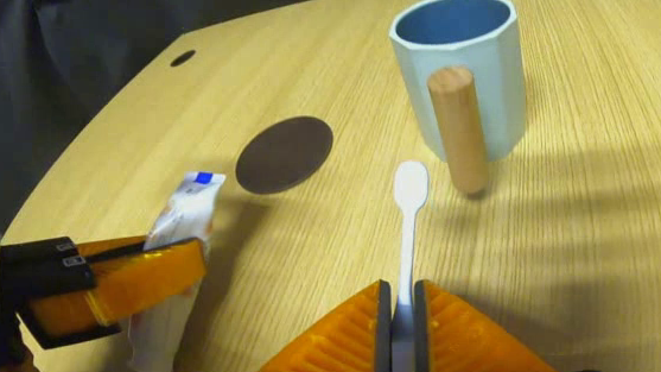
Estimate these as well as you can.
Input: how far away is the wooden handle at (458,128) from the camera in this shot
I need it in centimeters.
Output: Roughly 16.4 cm
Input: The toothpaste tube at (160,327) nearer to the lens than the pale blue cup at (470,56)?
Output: No
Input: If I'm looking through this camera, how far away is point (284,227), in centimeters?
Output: Roughly 27.0 cm
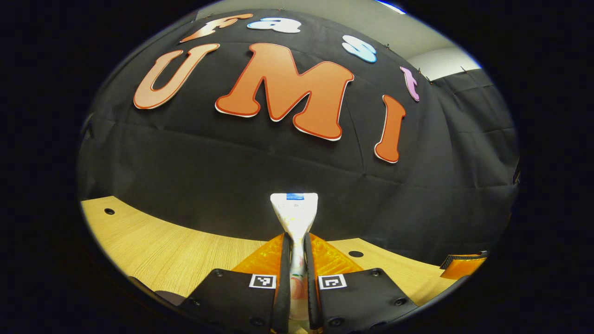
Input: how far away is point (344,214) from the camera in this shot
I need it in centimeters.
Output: Roughly 50.3 cm
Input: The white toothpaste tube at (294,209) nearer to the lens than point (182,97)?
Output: Yes
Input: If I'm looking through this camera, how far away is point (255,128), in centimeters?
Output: Roughly 36.0 cm
